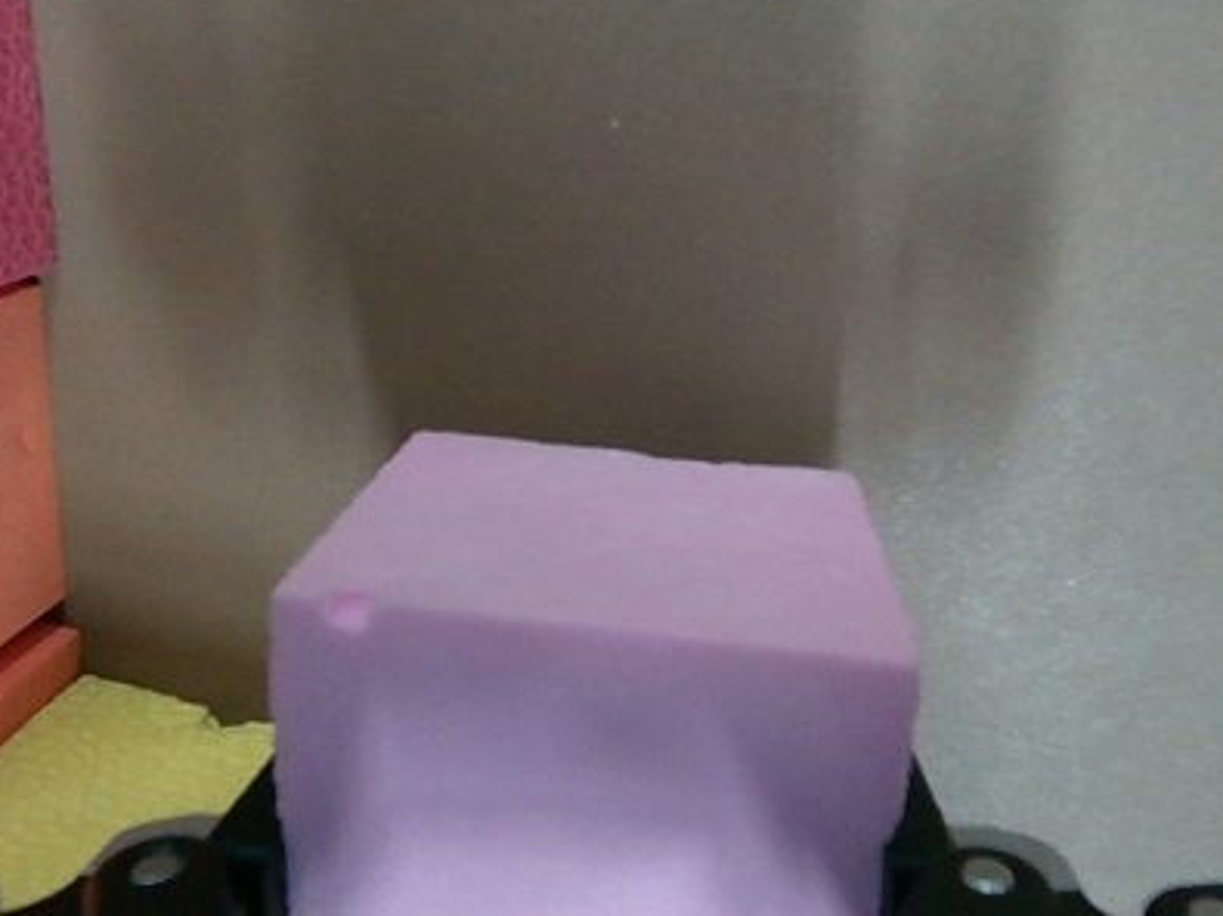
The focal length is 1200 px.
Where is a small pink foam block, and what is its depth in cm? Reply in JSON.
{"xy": [599, 694], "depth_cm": 11.1}
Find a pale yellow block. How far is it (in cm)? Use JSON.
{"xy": [119, 756], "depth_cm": 20.4}
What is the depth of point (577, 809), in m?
0.114
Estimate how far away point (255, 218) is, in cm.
19.1
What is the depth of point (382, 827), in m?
0.115
